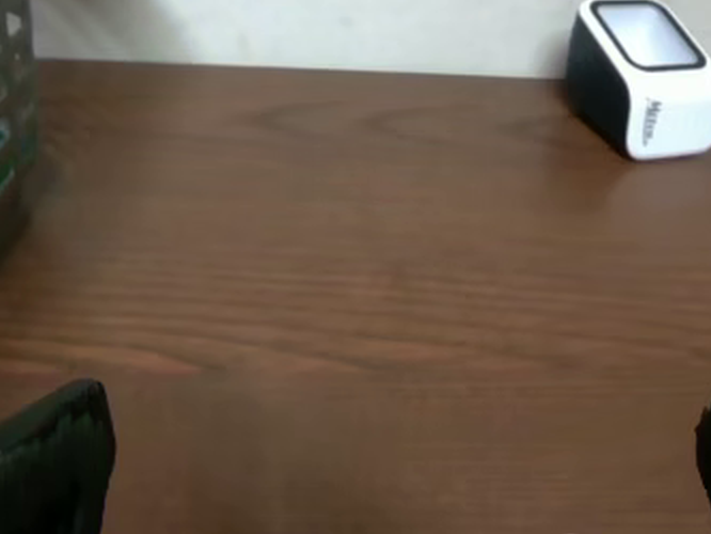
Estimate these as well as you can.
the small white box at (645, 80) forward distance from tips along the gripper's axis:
39.0 centimetres.
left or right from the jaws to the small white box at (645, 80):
Right.
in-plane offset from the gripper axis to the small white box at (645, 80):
16.9 centimetres to the right / 8.1 centimetres down.
